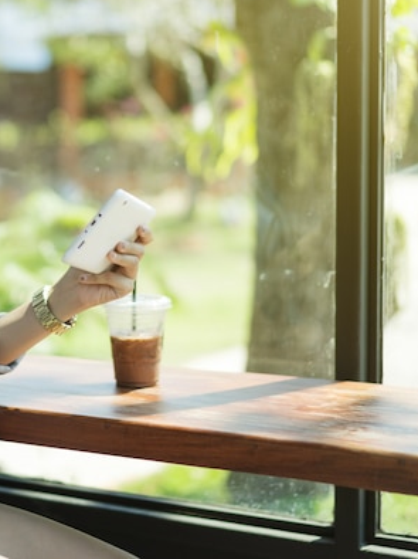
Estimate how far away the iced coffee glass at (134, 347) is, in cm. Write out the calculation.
Opposite edges: (138, 294), (138, 389)
Actual size ≈ 14.5 cm
Apparent size = 389 - 294 = 95 px
Focal length ≈ 1110 px
Depth = focal length * actual size / apparent size = 1110 * 14.5 / 95 = 169.4 cm
